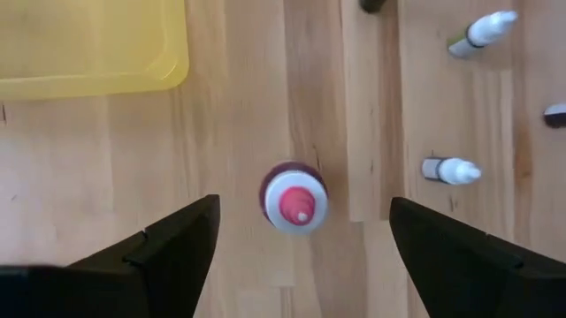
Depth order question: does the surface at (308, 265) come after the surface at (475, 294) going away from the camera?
Yes
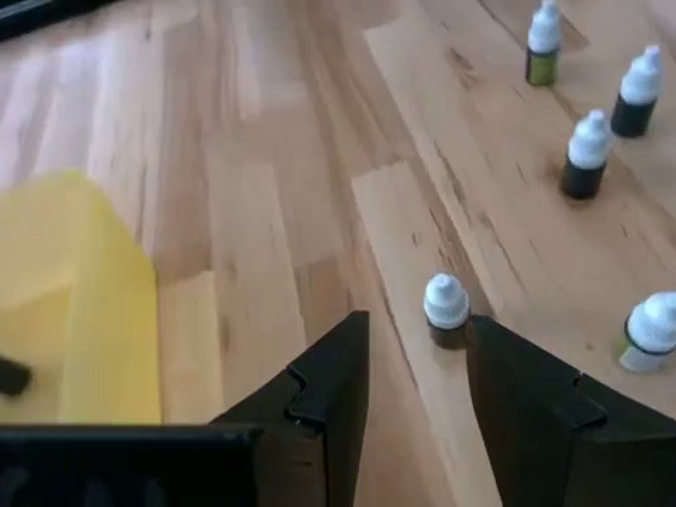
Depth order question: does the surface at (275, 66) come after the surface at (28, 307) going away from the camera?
Yes
